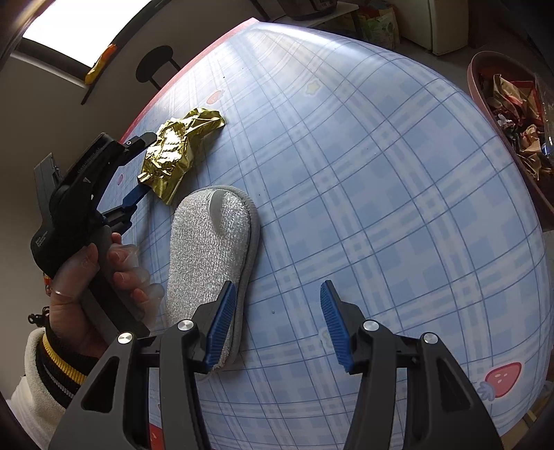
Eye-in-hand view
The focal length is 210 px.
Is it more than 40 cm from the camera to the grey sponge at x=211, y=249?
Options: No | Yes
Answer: No
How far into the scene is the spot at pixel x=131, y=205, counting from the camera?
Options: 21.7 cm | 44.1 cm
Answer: 21.7 cm
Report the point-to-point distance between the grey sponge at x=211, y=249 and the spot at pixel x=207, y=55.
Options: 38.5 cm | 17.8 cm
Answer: 38.5 cm
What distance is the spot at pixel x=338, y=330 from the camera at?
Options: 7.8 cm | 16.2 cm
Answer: 7.8 cm
